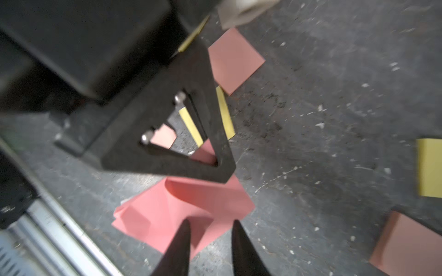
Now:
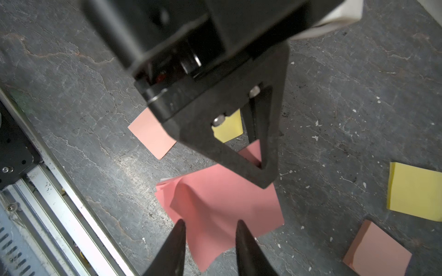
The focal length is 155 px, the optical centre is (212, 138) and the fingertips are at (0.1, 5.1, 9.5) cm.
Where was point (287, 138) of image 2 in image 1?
[286, 131]
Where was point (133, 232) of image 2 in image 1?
[135, 254]
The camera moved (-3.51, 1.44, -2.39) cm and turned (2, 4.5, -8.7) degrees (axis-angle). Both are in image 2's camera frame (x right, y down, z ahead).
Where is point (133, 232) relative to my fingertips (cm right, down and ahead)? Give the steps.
Match in image 1: (135, 254)
Lens distortion: small
Without the rotation = (135, 254) rotated by (-2, -4.5, 8.7) degrees = (98, 254)
Disparity in x = 98 - 133 = -35 px
Pixels from centre = 98 - 212 = -114 px
Depth = (focal length * move right - pixels from centre * move ahead) / disparity = (155 * (-3.51) - (-114) * (-2.39)) / (-35) = (-544.05 - 272.46) / (-35) = -816.51 / (-35) = 23.3 cm
Right of the camera ~ -11.9 cm
Down from the camera ~ 13.2 cm
From the fingertips = (right, down, depth) - fingertips = (-11.9, 13.2, 23.3) - (0.1, 5.1, 9.5) = (-12.0, 8.1, 13.8) cm
Between the fingers? no
